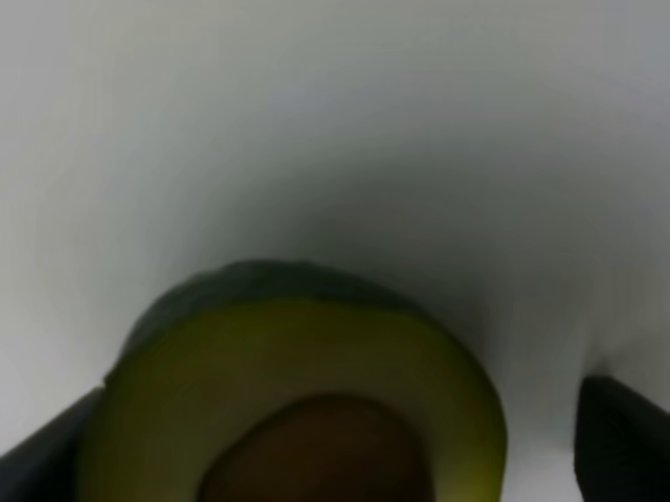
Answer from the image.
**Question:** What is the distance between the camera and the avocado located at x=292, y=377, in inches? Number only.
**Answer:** 3.5

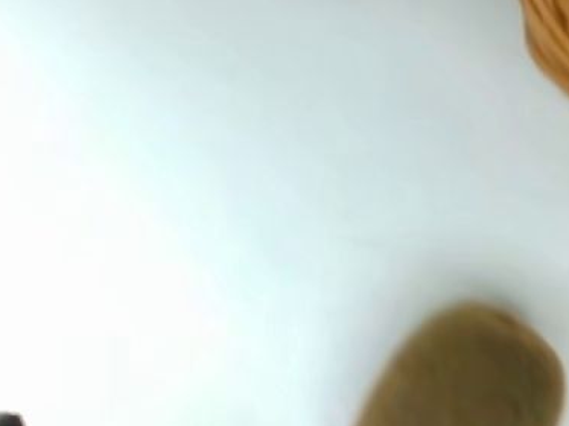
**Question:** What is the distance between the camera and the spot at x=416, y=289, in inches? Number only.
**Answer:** 12.3

